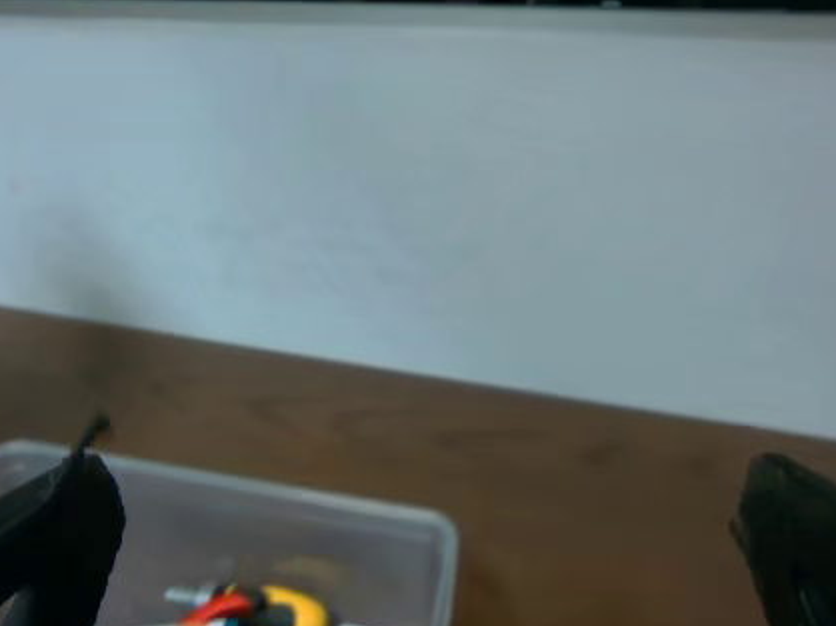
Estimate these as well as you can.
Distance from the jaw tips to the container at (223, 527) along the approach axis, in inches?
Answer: Still 9.1 in.
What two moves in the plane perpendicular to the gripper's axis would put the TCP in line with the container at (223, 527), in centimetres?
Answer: The sideways and vertical offset from the gripper's axis to the container at (223, 527) is 12.9 cm to the left and 24.5 cm down.
